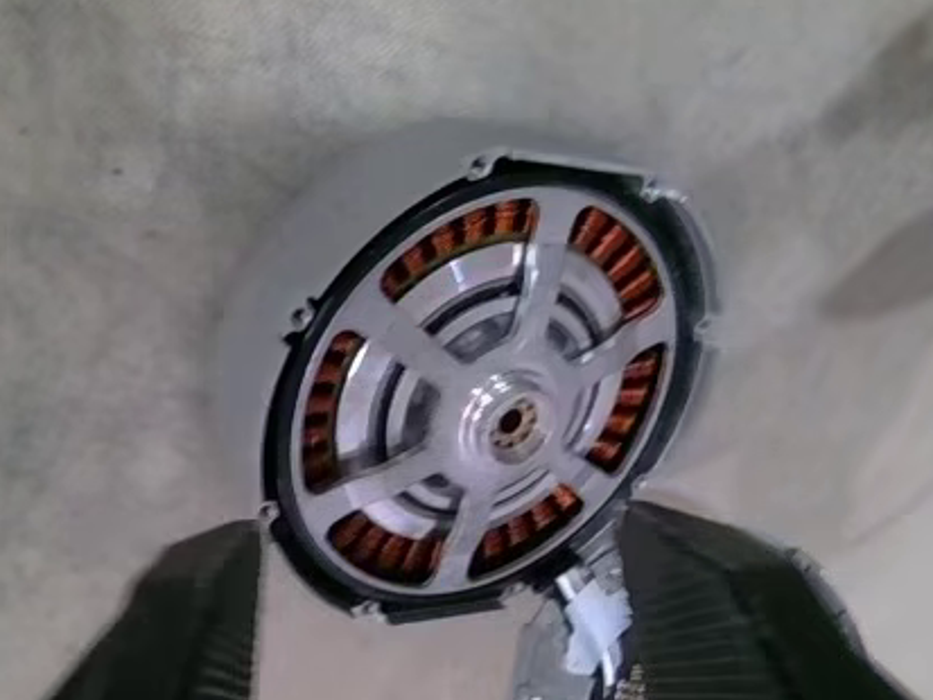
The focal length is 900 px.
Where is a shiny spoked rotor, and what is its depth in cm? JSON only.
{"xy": [475, 398], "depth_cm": 14.5}
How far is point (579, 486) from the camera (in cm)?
16.2
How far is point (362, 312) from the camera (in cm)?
13.4
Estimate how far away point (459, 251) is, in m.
0.136
